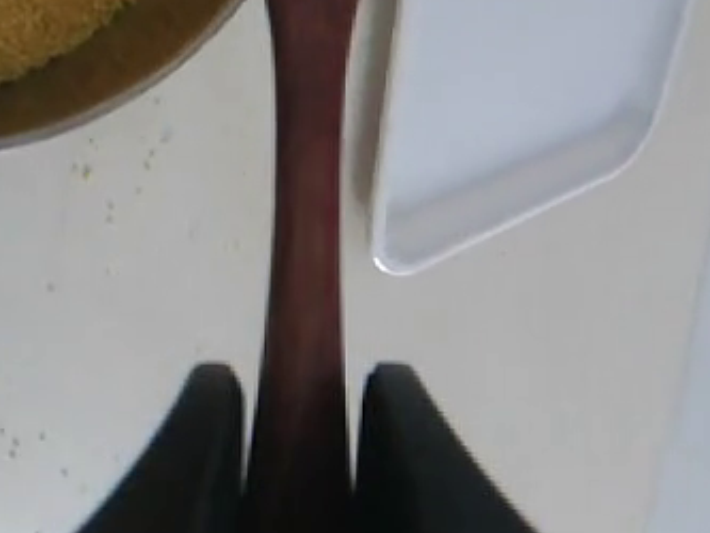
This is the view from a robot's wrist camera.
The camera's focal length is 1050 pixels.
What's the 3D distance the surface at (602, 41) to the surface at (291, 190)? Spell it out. thirty-seven centimetres
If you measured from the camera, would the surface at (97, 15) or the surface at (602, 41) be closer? the surface at (97, 15)
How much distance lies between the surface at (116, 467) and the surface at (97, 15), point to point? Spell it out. twenty centimetres
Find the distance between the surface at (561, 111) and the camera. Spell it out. forty-six centimetres
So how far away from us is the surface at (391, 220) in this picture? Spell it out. forty centimetres
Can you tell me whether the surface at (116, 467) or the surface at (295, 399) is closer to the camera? the surface at (295, 399)
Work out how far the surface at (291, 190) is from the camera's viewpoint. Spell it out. eleven centimetres
